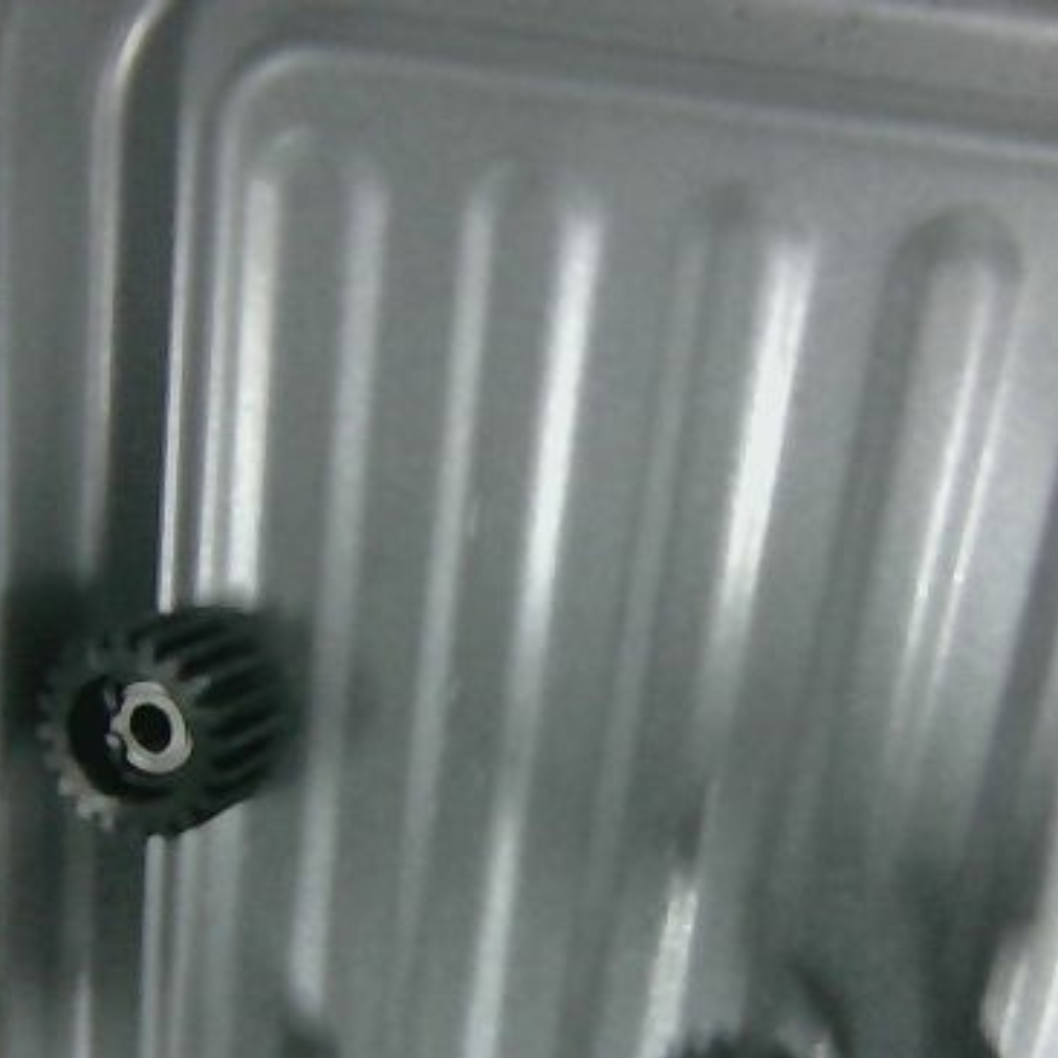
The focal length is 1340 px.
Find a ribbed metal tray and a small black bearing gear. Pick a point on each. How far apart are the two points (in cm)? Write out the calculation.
Ribbed metal tray: pixel (859, 484), depth ≈ 13.4 cm
Small black bearing gear: pixel (166, 709), depth ≈ 13.2 cm
Difference across the image ≈ 7.2 cm
Depth difference = 13.4 − 13.2 = 0.2 cm
Straight-line distance = √(difference across the image² + depth difference²) = √(7.2² + 0.2²) = 7.2 cm
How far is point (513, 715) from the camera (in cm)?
14.2
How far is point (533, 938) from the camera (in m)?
0.149
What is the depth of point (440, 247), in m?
0.129
